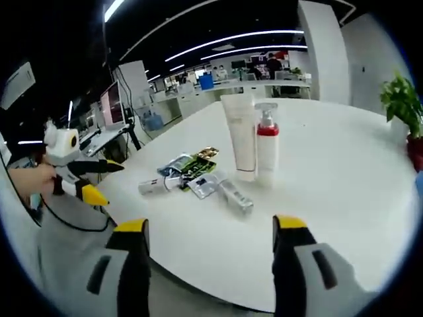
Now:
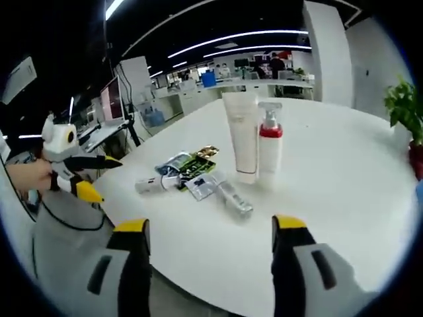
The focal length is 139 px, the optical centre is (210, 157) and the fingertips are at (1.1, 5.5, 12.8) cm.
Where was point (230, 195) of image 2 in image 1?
[231, 192]
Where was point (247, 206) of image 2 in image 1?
[247, 202]
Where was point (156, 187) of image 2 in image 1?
[159, 188]
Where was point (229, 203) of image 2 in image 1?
[230, 200]
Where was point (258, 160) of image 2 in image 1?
[256, 158]
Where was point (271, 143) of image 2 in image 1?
[268, 142]
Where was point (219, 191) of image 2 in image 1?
[220, 189]
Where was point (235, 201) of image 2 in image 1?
[236, 198]
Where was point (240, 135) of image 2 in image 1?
[239, 135]
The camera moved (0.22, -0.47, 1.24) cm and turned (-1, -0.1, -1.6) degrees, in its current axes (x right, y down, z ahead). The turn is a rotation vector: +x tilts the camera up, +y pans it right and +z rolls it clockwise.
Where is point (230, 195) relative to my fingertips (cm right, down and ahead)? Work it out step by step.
Match in image 1: (231, 192)
Lens distortion: small
Without the rotation = (231, 192) rotated by (1, 0.1, 1.6) degrees = (230, 190)
Disparity in y = 190 - 195 = -5 px, too small to triangulate
Depth ≈ 23.3 cm
Right of the camera ≈ 3.5 cm
Down from the camera ≈ 6.5 cm
Offset = (right, down, depth) - fingertips = (3.5, 6.5, 23.3) - (1.1, 5.5, 12.8) = (2.4, 1.0, 10.5) cm
Between the fingers? no
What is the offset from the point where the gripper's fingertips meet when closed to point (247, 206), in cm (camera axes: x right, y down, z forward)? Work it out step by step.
Match in image 1: (247, 202)
Lens distortion: small
Without the rotation = (247, 202) rotated by (1, 0.1, 1.6) degrees = (246, 200)
Disparity in y = 200 - 206 = -6 px, too small to triangulate
Depth ≈ 20.8 cm
Right of the camera ≈ 6.0 cm
Down from the camera ≈ 7.8 cm
Offset = (right, down, depth) - fingertips = (6.0, 7.8, 20.8) - (1.1, 5.5, 12.8) = (4.9, 2.3, 8.0) cm
Between the fingers? no
